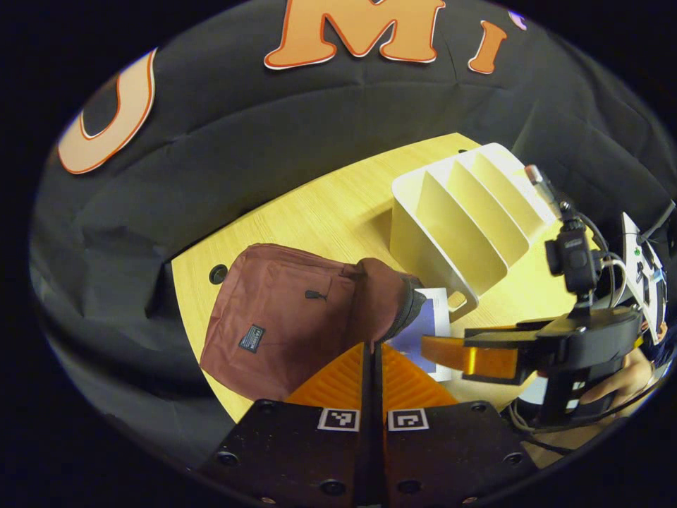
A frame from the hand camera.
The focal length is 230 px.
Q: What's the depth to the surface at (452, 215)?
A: 33.6 cm or so.
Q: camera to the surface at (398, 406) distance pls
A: About 7.1 cm from the camera.
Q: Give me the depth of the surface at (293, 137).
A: Estimated at 39.2 cm.
